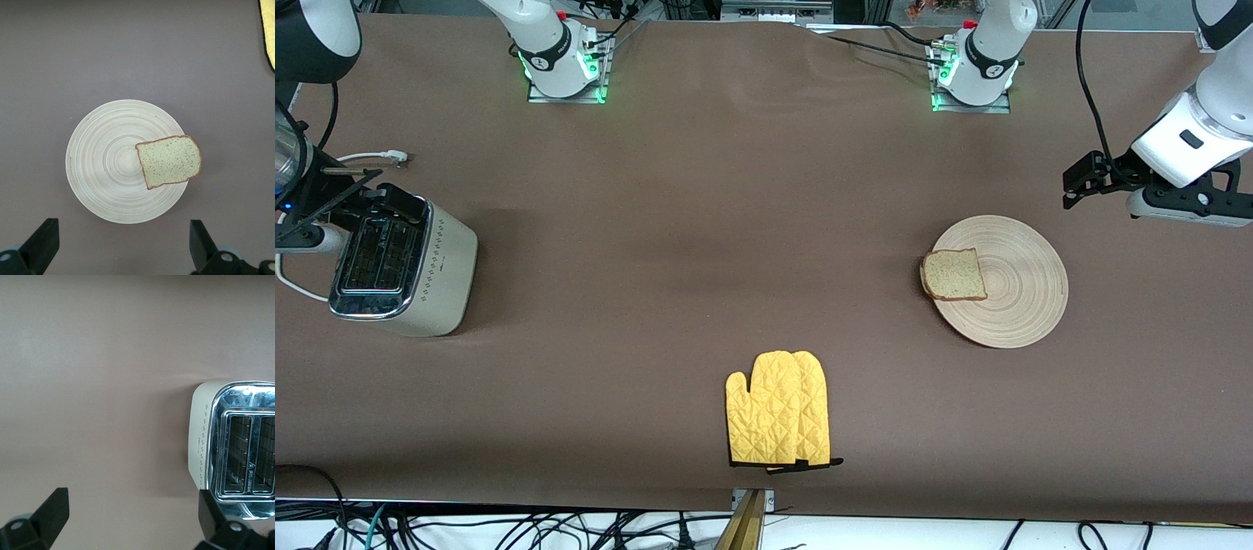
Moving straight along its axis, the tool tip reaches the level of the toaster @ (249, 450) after 0.216 meters.
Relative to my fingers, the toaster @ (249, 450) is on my right.
